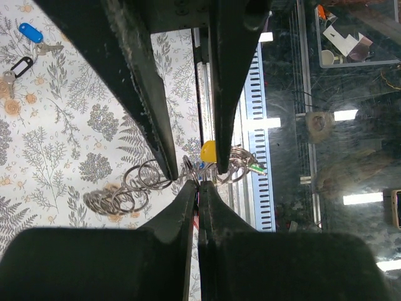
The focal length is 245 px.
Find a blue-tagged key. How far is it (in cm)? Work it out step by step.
Pixel: (30, 32)
Endpoints: (20, 25), (42, 41)
Size in pixels = √((42 − 20)² + (41 − 25)²) = 27 px
True size ≈ 4.9 cm
Distance = focal length × true size ÷ size in pixels = 245 × 4.9 ÷ 27 = 44.5 cm
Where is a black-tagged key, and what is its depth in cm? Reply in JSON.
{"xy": [19, 66], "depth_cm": 45.5}
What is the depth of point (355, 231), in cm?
49.4
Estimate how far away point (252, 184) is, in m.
0.483
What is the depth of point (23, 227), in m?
0.462
